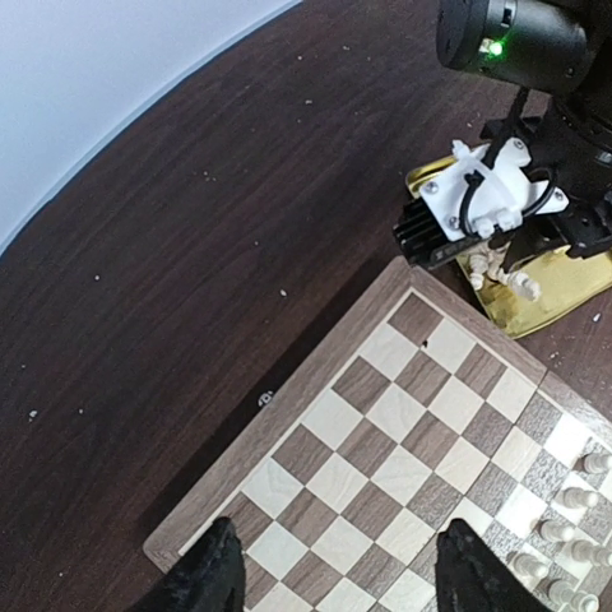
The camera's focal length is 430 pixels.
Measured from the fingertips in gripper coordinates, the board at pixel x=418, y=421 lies 5cm right, 9cm down and 16cm forward.
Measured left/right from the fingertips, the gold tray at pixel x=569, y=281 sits 20cm right.
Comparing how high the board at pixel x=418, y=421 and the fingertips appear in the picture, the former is higher.
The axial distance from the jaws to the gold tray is 26cm.
